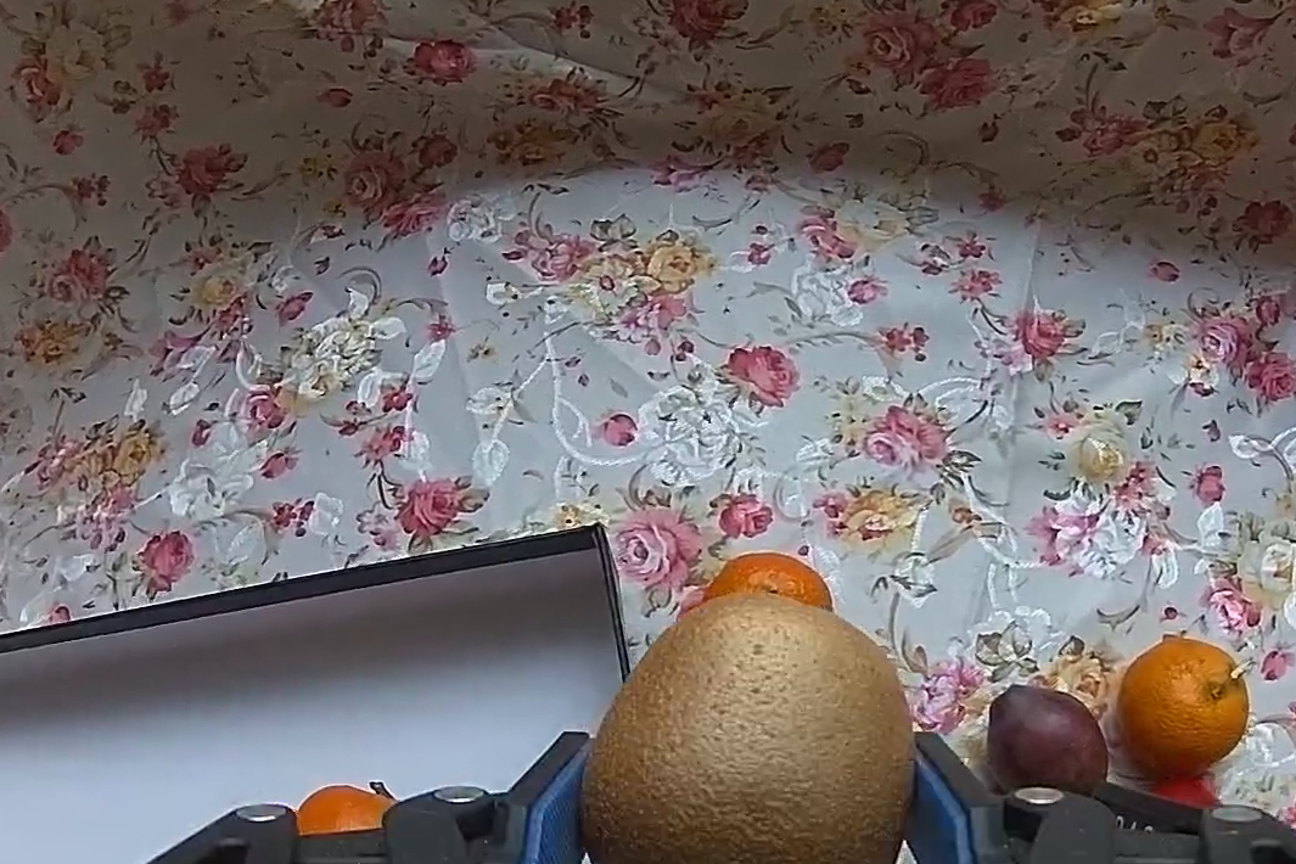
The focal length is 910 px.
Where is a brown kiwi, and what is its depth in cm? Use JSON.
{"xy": [747, 778], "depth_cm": 11.1}
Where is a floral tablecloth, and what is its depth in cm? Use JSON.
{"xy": [747, 297], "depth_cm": 33.9}
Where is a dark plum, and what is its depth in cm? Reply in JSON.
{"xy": [1045, 741], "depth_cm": 24.8}
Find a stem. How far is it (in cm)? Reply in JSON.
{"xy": [1232, 678], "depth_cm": 24.6}
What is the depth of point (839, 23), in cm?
31.6
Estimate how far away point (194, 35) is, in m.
0.286
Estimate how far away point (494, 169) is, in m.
0.366
